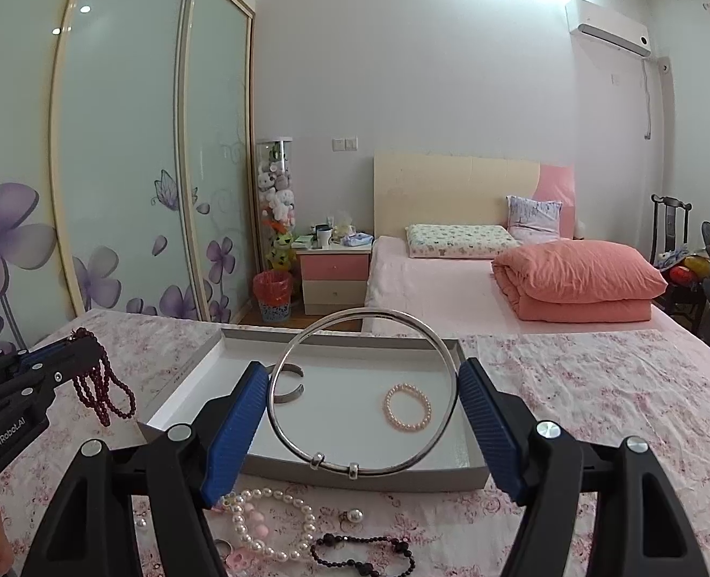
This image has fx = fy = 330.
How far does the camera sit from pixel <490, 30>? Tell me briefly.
Pixel <490, 30> sits 167 cm from the camera.
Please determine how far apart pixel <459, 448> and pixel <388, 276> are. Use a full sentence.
Taking depth into account, pixel <459, 448> and pixel <388, 276> are 133 cm apart.
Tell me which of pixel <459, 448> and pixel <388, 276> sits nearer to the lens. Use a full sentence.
From the camera's viewpoint, the closer of pixel <459, 448> and pixel <388, 276> is pixel <459, 448>.
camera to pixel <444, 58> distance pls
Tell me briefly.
The range from the camera to pixel <444, 58> is 180 cm.
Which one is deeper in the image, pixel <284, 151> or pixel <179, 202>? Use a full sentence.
In terms of distance to the camera, between pixel <179, 202> and pixel <284, 151> the larger belongs to pixel <284, 151>.
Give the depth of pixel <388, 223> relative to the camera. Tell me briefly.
Pixel <388, 223> sits 218 cm from the camera.
